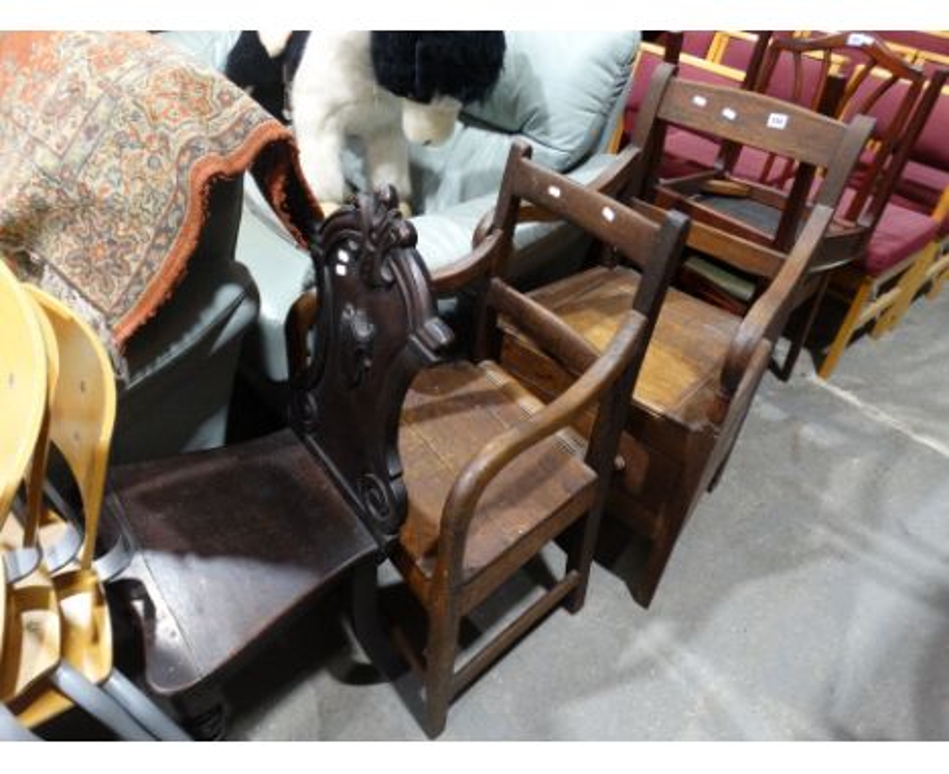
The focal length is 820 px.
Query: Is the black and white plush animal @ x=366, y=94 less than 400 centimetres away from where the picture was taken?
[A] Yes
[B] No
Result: A
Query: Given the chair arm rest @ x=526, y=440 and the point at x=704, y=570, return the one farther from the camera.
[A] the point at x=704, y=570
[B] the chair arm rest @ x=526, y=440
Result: A
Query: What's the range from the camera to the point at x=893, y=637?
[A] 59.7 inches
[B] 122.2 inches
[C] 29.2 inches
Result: A
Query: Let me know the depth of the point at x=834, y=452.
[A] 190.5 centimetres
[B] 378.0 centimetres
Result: A
